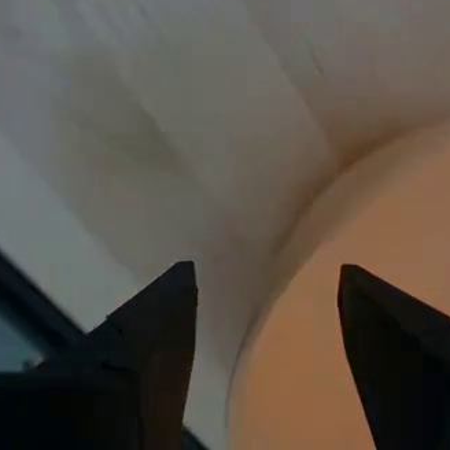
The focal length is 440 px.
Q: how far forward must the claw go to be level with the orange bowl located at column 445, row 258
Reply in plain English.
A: The approach-axis offset between the TCP and the orange bowl located at column 445, row 258 is 0.066 m.
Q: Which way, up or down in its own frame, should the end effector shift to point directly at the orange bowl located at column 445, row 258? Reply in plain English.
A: In the tool frame, the vertical direction toward the orange bowl located at column 445, row 258 is down.
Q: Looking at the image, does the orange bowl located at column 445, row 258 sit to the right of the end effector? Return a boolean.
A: True
